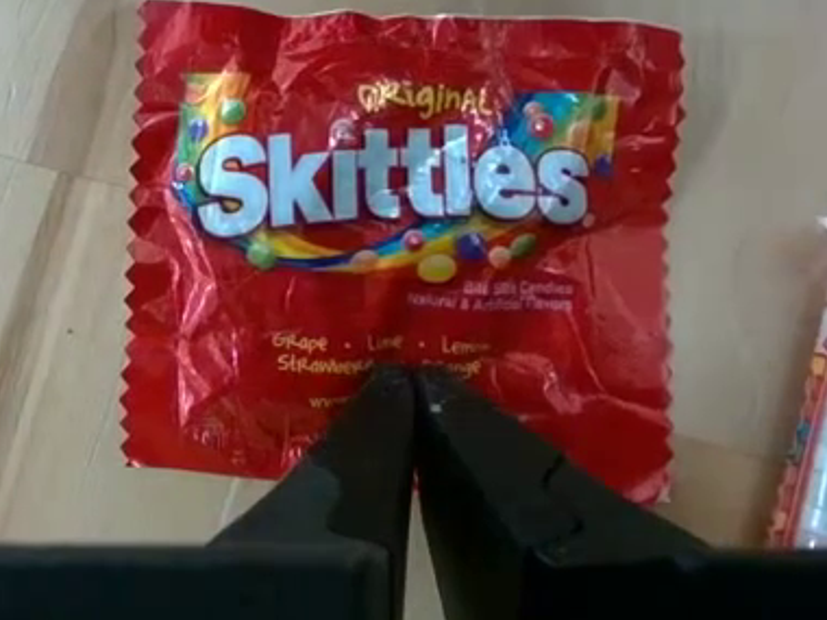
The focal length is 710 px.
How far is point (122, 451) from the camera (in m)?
0.099
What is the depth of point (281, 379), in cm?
9.5
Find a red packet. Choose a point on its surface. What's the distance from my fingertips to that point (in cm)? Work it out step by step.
Where the fingertips would meet: pixel (415, 397), depth ≈ 11.0 cm
Red packet: pixel (403, 168), depth ≈ 9.4 cm
Forward = object depth − fingertip depth = 9.4 − 11.0 = -1.6 cm
Right of the fingertips ≈ -0.3 cm
Down from the fingertips ≈ -3.3 cm
Straight-line distance = √(forward² + right² + down²) = √((-1.6)² + (-0.3)² + (-3.3)²) = 3.7 cm
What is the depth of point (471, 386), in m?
0.097
